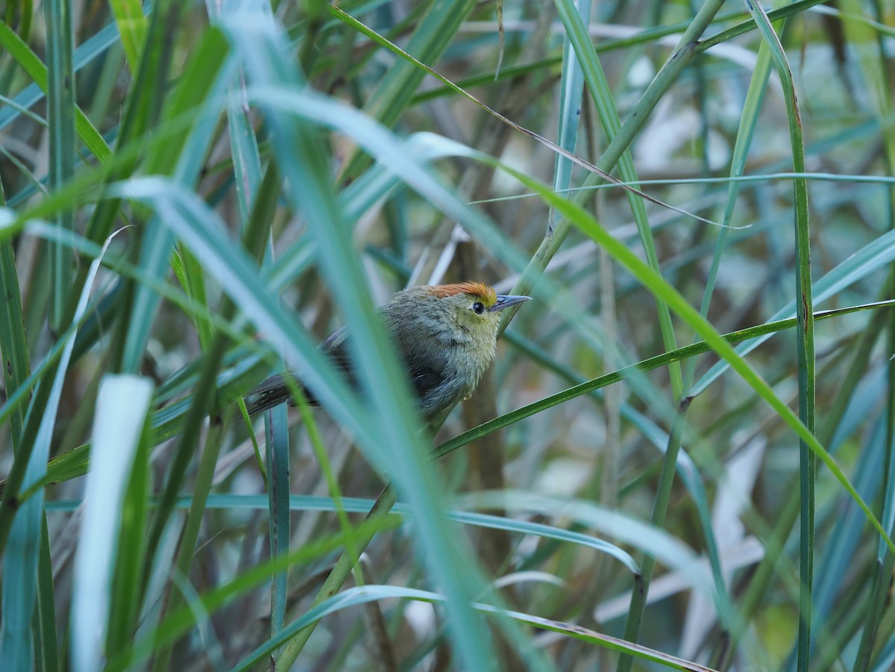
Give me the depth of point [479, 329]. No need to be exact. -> Roughly 420 mm.
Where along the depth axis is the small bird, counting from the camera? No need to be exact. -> 414 mm from the camera.
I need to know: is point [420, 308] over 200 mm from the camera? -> Yes.
